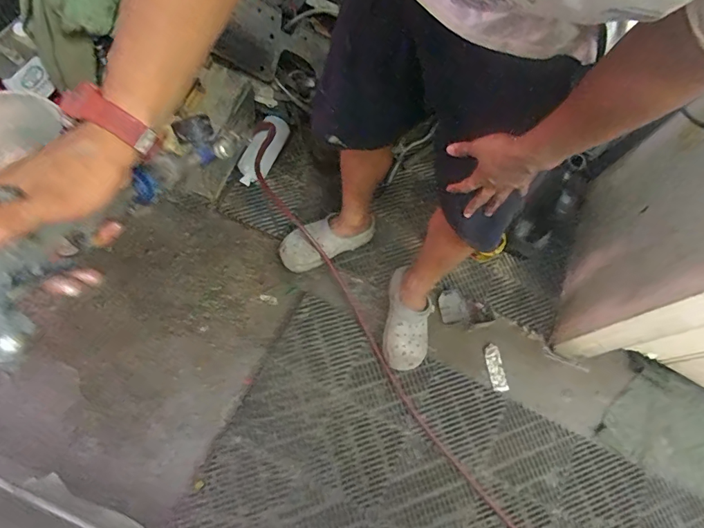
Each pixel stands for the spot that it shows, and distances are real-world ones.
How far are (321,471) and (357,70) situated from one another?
2.806ft

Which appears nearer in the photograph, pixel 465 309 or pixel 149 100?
pixel 149 100

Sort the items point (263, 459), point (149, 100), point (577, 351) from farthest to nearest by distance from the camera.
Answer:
point (577, 351) → point (263, 459) → point (149, 100)

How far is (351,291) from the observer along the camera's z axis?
120.5 centimetres

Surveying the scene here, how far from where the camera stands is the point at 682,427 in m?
1.155

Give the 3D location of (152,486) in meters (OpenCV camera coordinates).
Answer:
(-0.429, 0.479, 0.954)

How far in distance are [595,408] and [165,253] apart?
3.886 ft

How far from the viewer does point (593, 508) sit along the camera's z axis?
106.0cm

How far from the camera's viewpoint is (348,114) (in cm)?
75.8

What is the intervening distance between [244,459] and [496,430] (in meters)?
0.618

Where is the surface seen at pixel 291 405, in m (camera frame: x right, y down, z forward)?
(-0.147, 0.343, 1.075)

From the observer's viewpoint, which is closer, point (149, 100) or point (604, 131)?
point (149, 100)

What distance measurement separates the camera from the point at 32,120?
1.052 m

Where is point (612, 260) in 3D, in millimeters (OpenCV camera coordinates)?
(628, -9, 1069)

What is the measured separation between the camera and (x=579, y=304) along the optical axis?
3.692ft

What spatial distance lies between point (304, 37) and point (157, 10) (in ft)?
3.210

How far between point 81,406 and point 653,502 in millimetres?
1373

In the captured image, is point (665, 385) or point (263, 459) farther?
point (665, 385)

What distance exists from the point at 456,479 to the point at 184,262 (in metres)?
0.865

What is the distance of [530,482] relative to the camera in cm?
107.0

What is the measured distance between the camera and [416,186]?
51.74 inches

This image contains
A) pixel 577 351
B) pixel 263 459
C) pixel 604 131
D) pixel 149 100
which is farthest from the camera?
pixel 577 351

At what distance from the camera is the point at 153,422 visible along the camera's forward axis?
1019 millimetres
